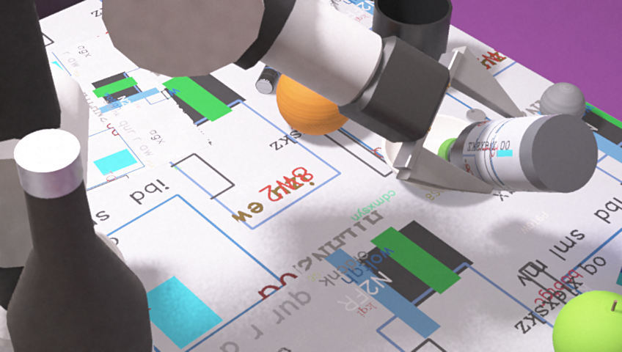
the ball located at (562, 100) to pixel (254, 48) dist: 39.7 cm
nearer item, the ball located at (562, 100) vs pixel (254, 48): pixel (254, 48)
distance from pixel (141, 148) to the bottle located at (527, 153): 39.4 cm
the bottle located at (527, 153) depth estimate: 68.0 cm
